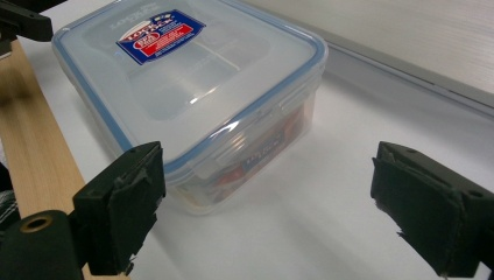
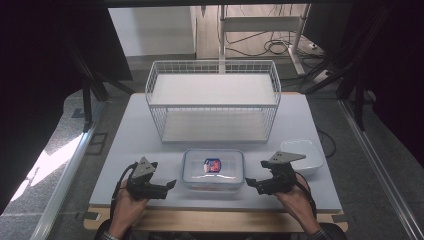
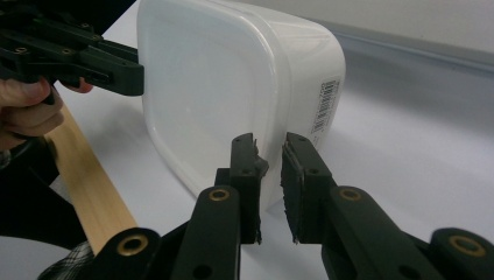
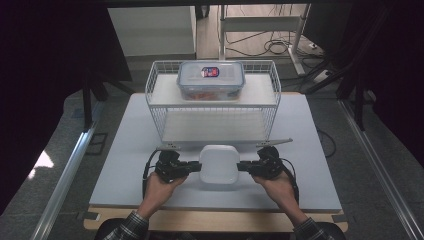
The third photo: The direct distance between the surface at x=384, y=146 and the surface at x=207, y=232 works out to 15.3 cm.
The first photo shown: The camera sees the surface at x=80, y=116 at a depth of 24.6 cm.
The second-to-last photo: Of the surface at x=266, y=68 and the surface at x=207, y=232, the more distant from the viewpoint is the surface at x=266, y=68.
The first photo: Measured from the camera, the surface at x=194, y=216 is 16.9 cm away.
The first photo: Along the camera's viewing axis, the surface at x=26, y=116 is 29.0 cm out.
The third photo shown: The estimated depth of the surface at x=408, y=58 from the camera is 18.8 cm.
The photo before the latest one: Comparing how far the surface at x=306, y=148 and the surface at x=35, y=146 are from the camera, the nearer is the surface at x=306, y=148.
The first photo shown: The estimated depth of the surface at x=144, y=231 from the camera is 7.6 cm.
